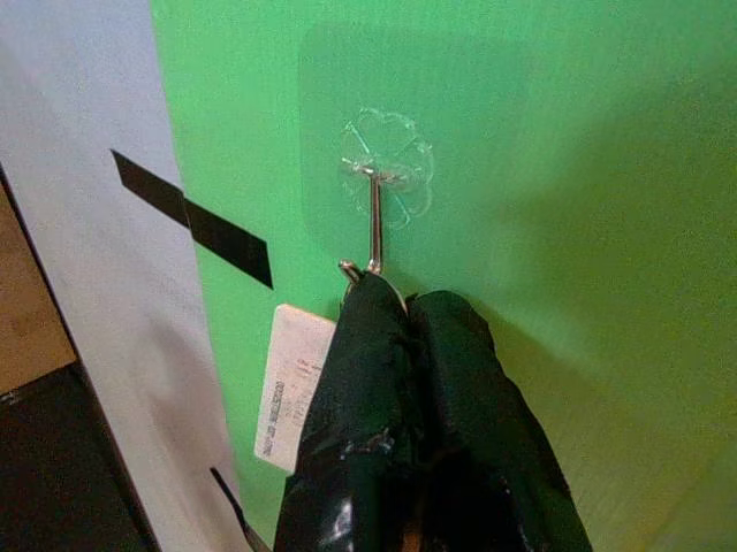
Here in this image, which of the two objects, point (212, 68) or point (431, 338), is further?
point (212, 68)

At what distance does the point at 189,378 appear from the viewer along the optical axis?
0.891ft

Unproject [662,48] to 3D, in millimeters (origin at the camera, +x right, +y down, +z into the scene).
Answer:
(42, -31, 64)

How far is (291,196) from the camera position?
0.438 feet

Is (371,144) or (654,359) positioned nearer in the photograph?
(654,359)

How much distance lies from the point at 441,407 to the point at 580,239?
41 millimetres

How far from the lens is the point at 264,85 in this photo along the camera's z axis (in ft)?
0.405

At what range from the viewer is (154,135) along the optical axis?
18.5cm

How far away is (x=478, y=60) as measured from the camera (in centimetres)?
8.2

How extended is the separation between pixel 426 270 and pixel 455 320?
0.023 meters

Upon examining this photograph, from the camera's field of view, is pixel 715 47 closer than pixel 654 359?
Yes

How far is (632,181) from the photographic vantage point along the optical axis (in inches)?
2.86

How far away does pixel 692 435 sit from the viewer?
8.3 cm

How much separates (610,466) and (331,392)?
7.0 centimetres

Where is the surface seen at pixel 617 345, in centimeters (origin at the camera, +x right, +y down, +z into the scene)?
(4.6, 1.4, 8.5)

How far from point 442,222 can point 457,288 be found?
15 mm

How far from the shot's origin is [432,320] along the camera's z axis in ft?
0.282

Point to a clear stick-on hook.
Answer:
(378, 190)
